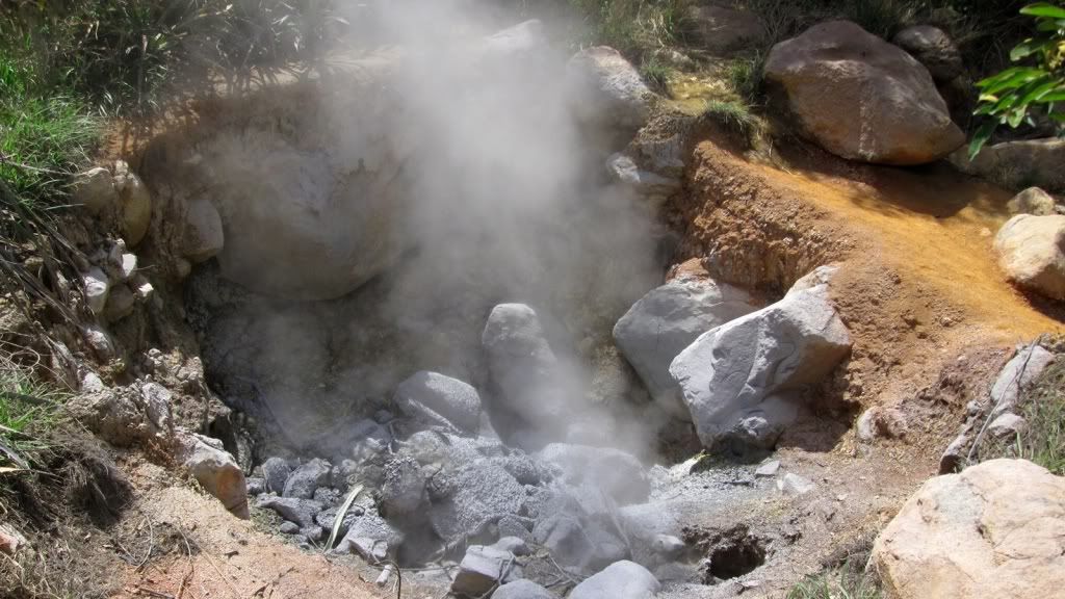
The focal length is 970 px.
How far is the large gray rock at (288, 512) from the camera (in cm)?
471.5
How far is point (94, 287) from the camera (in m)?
4.578
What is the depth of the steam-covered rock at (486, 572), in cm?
418.8
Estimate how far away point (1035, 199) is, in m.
6.113
